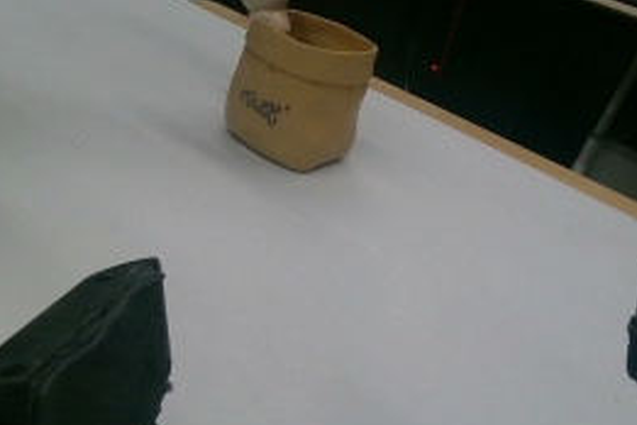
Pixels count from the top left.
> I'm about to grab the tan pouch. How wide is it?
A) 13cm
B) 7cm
B)
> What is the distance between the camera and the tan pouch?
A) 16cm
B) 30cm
B)
